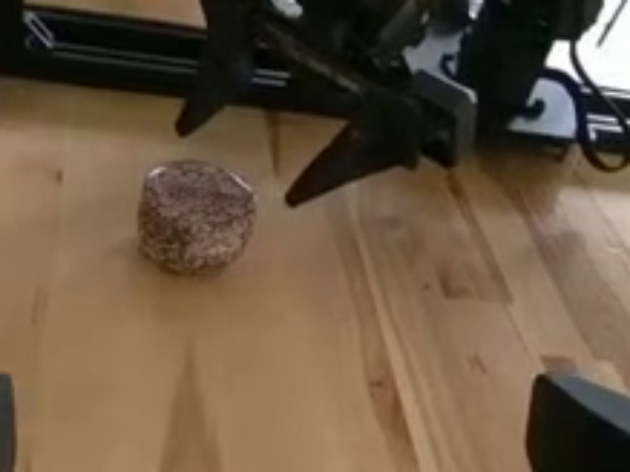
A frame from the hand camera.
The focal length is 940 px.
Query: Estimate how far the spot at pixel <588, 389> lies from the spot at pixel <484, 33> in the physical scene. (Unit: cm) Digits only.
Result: 59.0
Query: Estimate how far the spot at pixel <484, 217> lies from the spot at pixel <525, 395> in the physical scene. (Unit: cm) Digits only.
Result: 15.5
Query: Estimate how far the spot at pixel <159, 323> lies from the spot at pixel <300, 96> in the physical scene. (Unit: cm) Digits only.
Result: 24.5
